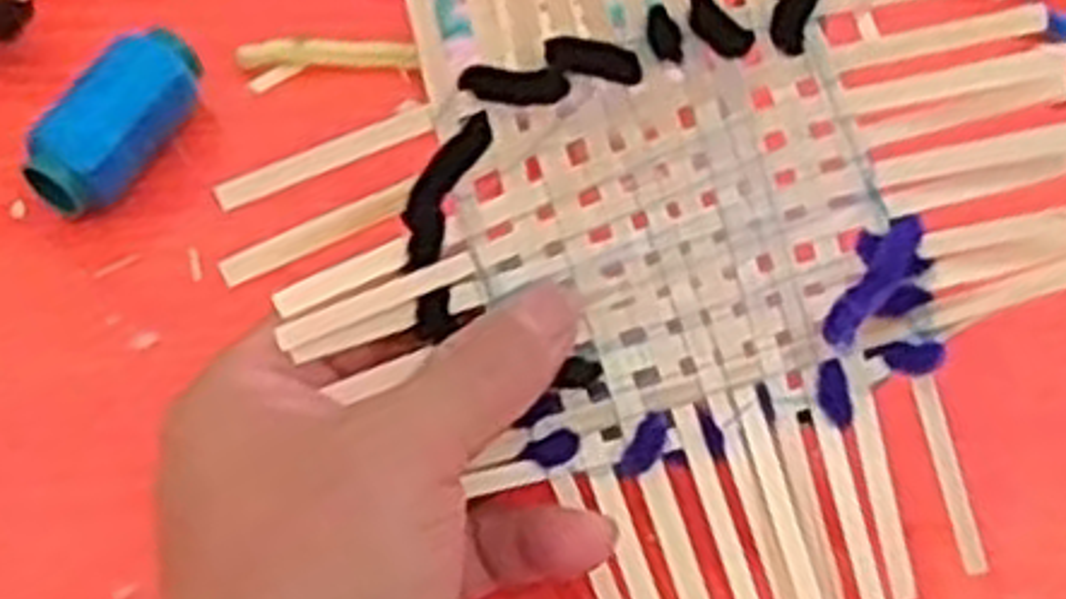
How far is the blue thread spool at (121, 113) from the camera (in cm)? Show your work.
Edge pixels: (186, 44), (41, 202)
Actual size: about 5.7 cm
Apparent size = sqrt((186 - 41)^2 + (202 - 44)^2) = 214 px
Focal length: about 1490 px
Distance from the camera = focal length * actual size / apparent size = 1490 * 5.7 / 214 = 39.7 cm
